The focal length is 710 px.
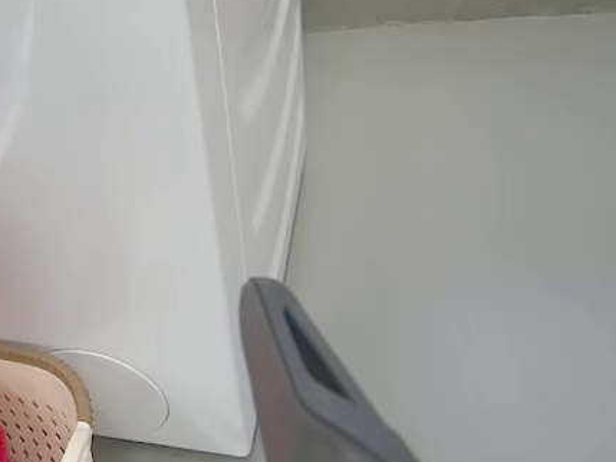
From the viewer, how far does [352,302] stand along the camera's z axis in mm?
691

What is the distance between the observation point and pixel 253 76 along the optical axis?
485 mm

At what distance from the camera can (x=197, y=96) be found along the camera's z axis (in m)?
0.337

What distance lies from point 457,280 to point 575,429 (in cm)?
16.3

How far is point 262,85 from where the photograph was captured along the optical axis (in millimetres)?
511

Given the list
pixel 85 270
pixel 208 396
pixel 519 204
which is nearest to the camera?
pixel 85 270

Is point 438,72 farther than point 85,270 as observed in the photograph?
Yes

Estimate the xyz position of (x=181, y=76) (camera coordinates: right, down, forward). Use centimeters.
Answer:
(-5.7, -7.2, 32.7)

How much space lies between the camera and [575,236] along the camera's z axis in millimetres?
752

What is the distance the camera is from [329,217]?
2.580ft

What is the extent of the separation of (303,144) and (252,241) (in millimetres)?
333

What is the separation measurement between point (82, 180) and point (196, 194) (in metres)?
0.064

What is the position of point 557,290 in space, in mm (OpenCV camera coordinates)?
(202, 49, 700)

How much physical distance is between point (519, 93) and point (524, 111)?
1.54 inches

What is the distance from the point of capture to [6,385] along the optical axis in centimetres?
47.9

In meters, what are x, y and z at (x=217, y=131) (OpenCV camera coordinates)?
(-0.047, -0.053, 0.381)

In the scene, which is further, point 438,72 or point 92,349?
point 438,72

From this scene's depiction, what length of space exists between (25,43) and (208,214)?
5.22 inches

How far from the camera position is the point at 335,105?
0.951m

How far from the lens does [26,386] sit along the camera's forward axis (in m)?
0.475

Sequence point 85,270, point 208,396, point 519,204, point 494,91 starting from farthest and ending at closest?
point 494,91, point 519,204, point 208,396, point 85,270

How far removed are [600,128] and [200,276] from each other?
2.004 feet
